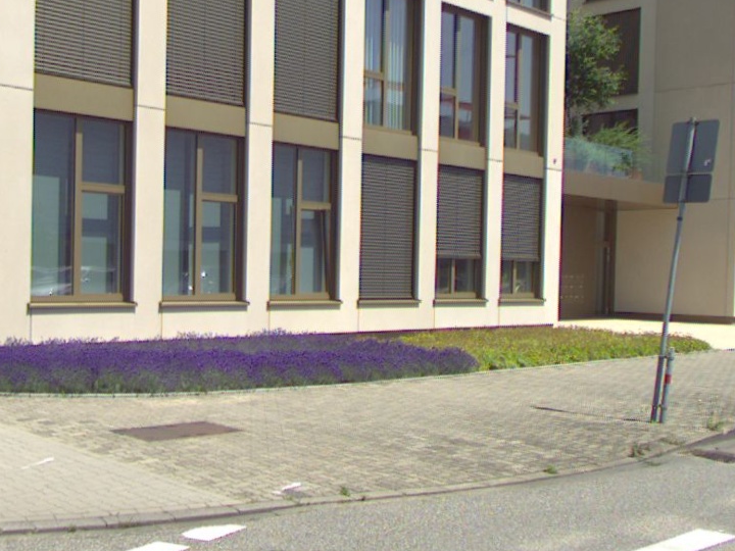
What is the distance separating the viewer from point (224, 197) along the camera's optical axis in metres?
18.7

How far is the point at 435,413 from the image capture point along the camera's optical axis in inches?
488

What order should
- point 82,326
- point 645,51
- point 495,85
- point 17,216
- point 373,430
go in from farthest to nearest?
point 645,51 → point 495,85 → point 82,326 → point 17,216 → point 373,430

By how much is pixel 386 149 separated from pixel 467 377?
7.29 m

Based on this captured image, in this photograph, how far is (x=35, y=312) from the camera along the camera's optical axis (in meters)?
15.2

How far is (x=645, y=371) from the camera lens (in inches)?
730

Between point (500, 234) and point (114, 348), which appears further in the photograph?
point (500, 234)

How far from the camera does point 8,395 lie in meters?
11.2

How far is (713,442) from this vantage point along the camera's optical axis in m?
12.0

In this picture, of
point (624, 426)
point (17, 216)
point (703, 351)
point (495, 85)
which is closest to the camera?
point (624, 426)

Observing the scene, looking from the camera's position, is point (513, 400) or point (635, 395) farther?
point (635, 395)

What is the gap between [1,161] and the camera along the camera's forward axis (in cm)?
1463

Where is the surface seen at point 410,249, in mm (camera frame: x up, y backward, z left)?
(554, -23034, -879)

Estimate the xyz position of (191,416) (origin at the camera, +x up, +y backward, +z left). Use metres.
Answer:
(-1.45, -10.67, 1.86)

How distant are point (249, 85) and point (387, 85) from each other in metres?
4.42

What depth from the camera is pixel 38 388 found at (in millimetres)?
11453

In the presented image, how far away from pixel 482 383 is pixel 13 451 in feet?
28.0

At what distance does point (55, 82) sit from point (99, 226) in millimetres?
2532

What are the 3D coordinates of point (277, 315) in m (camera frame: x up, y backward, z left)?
(-0.73, -19.41, 1.74)

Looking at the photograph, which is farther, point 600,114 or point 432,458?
point 600,114

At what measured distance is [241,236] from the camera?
62.2ft

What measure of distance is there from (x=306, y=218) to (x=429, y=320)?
4.08 meters

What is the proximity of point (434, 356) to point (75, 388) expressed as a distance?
652cm
